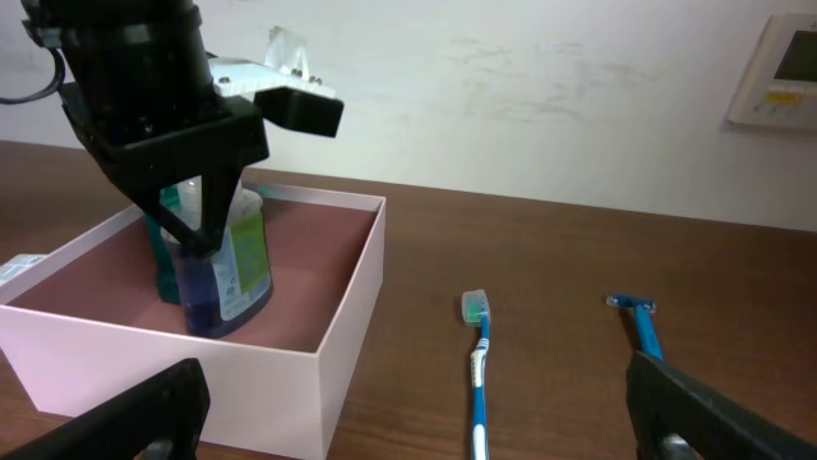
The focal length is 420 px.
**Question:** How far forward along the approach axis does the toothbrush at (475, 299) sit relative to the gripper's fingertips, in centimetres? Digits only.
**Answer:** 24.3

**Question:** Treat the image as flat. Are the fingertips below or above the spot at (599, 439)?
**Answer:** above

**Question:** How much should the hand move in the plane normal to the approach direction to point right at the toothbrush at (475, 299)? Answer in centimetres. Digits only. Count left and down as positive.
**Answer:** -6.2, 14.2

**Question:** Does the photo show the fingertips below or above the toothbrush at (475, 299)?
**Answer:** below

